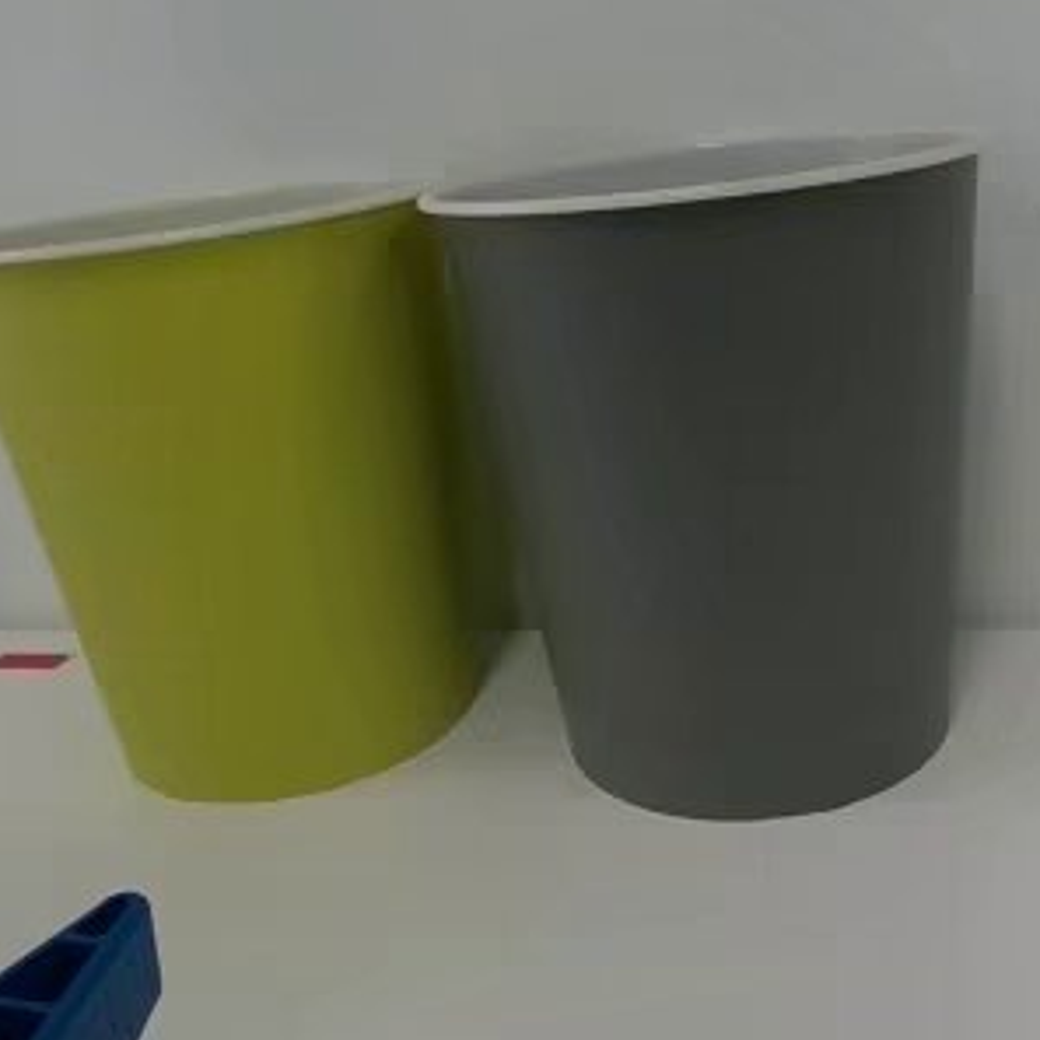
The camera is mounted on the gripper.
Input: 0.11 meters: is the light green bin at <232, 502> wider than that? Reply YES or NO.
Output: YES
